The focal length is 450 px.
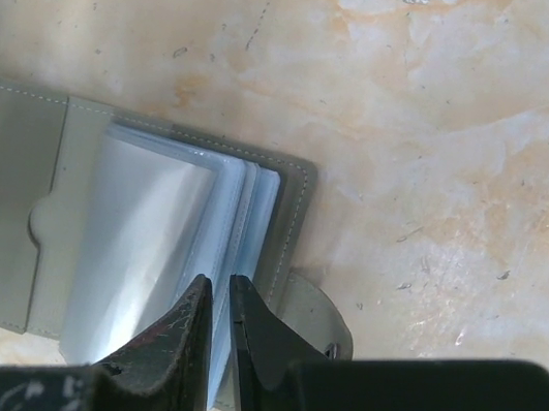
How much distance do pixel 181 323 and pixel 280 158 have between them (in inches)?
3.42

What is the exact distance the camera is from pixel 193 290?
125mm

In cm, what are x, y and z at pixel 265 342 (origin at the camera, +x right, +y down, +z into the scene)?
(-0.2, 2.7, 8.8)

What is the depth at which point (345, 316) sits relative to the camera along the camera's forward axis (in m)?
0.17

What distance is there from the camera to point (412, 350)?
168 millimetres

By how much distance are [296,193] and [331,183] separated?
1.3 cm

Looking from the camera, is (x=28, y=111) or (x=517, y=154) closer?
(x=517, y=154)

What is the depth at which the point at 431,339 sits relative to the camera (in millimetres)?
167

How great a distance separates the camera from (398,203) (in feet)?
0.54

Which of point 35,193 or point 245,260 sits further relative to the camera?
point 35,193

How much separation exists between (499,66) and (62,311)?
0.637 feet

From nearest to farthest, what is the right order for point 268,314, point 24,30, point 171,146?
point 268,314 < point 171,146 < point 24,30

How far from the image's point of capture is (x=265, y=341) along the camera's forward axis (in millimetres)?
88

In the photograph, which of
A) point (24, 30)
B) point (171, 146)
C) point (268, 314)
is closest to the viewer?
point (268, 314)

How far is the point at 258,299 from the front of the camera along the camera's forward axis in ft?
0.38

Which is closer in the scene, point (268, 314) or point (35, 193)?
point (268, 314)

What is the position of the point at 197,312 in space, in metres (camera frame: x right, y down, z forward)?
(-0.019, 0.026, 0.108)

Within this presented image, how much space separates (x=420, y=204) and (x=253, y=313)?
0.280ft

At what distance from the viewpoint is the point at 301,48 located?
0.541 ft

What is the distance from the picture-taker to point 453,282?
0.16m

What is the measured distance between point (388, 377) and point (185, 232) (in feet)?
0.41

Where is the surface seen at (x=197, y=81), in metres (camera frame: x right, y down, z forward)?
(-0.030, -0.048, 0.171)

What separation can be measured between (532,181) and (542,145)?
0.01m
